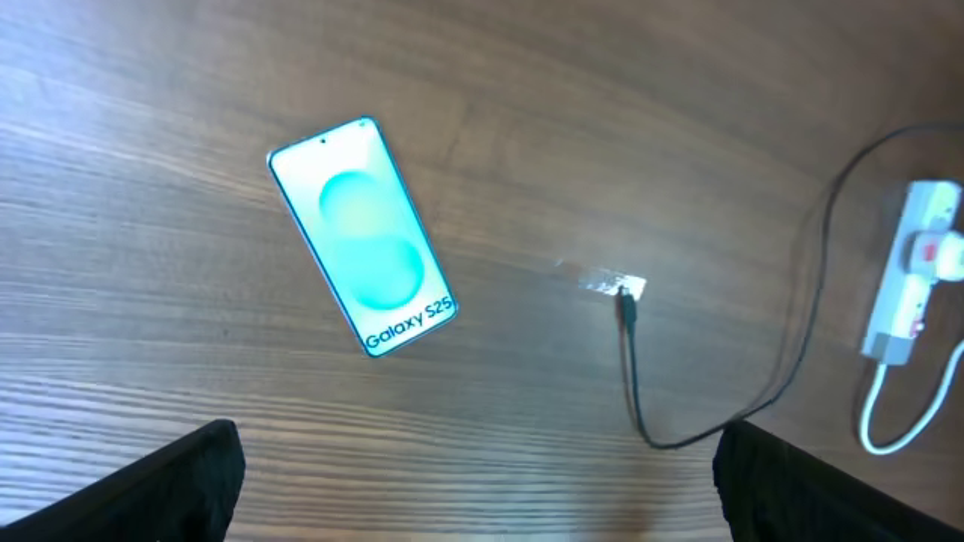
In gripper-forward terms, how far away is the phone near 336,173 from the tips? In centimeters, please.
around 22.2 centimeters
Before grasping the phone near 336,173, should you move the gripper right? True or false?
false
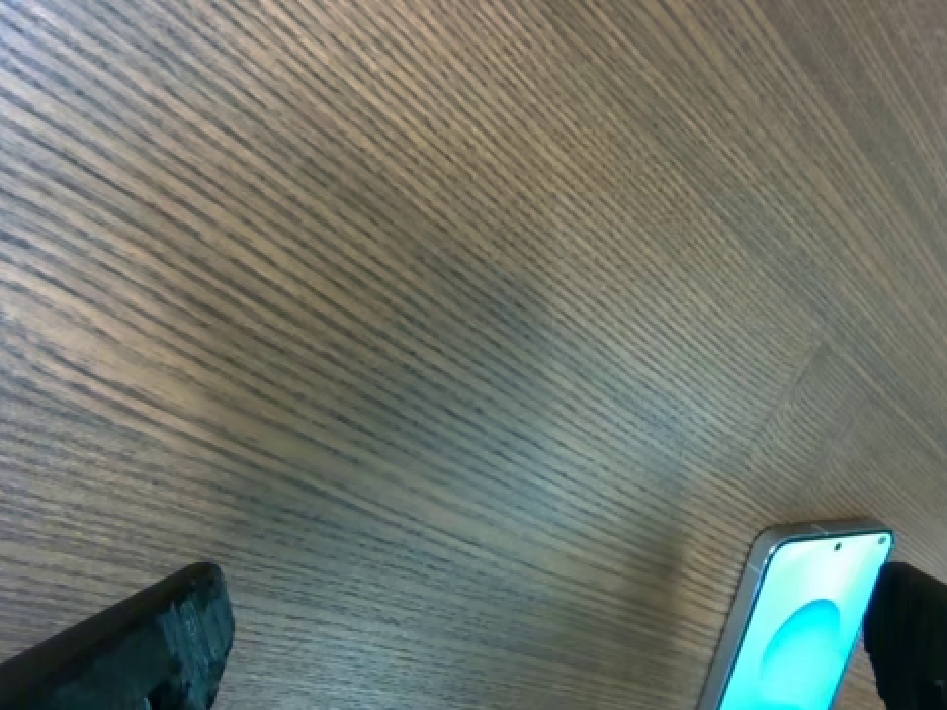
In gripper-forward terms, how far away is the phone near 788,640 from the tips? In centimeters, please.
around 8.8 centimeters
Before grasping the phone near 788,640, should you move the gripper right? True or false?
true
